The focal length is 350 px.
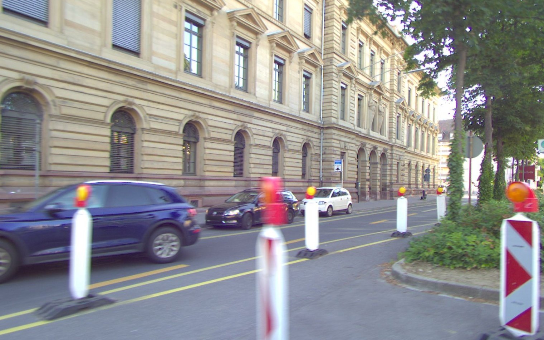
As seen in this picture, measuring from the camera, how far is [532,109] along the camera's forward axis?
17704 mm

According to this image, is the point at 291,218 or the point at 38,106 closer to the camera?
the point at 38,106

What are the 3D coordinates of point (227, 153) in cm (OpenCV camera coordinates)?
(-234, -83, 1854)

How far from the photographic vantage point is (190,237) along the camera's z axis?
298 inches

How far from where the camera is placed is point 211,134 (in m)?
17.6

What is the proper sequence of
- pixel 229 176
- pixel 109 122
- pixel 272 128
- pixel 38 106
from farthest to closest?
pixel 272 128 → pixel 229 176 → pixel 109 122 → pixel 38 106

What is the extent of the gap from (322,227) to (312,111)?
15.5m

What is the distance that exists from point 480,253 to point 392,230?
4943mm

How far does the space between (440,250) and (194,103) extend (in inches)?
521

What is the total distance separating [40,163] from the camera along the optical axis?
466 inches

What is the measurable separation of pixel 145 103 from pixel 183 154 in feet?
10.5

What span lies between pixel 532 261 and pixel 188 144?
15.1 metres

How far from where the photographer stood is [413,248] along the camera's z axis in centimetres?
662

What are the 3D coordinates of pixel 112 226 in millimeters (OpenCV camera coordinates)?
(-2988, 1019, 6558)

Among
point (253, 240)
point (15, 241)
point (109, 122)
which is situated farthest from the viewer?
point (109, 122)

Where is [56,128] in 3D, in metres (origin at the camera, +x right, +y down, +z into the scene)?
(-7.28, -1.34, 11.93)

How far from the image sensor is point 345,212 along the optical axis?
18.0 m

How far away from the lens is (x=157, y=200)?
709cm

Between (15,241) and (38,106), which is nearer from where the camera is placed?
(15,241)

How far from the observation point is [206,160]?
1733cm

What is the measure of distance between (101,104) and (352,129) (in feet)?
67.5

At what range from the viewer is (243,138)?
20133 mm

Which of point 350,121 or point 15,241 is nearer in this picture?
point 15,241
